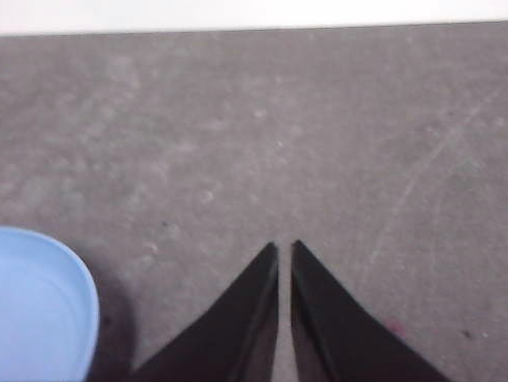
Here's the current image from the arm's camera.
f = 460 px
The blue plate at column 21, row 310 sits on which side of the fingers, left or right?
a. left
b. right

a. left

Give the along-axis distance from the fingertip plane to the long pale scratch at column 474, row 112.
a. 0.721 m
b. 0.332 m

b. 0.332 m

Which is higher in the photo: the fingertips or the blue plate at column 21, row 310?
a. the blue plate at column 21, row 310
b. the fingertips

b. the fingertips

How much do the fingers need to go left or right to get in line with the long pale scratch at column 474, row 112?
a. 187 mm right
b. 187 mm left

a. 187 mm right

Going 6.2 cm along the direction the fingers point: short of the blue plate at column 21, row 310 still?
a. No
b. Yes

b. Yes

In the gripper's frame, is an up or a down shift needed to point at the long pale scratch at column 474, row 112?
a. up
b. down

b. down

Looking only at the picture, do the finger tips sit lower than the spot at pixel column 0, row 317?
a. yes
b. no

b. no

